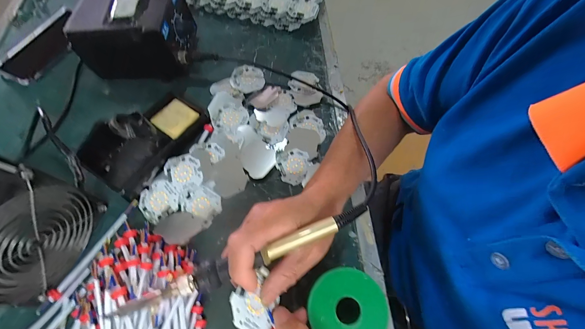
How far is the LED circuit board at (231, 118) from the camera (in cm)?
38.3
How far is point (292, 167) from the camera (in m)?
0.356
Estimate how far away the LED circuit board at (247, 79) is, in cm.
41.5
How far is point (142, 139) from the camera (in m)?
0.304
